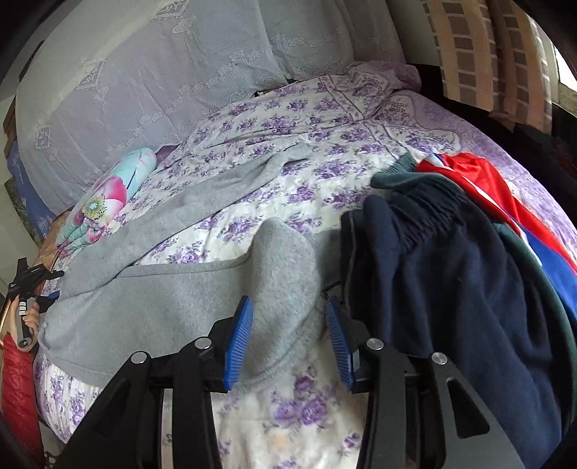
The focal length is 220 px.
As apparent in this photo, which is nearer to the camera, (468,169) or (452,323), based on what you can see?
(452,323)

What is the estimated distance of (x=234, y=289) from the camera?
0.779 feet

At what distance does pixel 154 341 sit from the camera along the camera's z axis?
209 millimetres

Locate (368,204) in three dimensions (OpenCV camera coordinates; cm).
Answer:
(5.7, -3.0, 15.2)

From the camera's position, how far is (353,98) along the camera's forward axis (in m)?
0.513

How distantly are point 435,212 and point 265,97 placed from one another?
63.4 cm

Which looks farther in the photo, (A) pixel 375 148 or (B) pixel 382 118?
(B) pixel 382 118

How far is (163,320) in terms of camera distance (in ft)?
0.740

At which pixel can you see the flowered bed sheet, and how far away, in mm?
(299, 194), 335 mm

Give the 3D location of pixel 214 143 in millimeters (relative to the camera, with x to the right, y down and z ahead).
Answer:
(-231, -312, 603)

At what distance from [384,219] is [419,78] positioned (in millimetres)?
621

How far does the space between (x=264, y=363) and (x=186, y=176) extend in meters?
0.598

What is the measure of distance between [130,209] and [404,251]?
735 millimetres

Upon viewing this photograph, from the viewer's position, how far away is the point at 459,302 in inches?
3.90

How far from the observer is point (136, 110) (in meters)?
0.594

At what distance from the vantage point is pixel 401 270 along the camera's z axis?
12.8cm

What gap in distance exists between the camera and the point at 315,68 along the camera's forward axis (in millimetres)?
537

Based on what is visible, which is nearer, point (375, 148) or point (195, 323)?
point (195, 323)
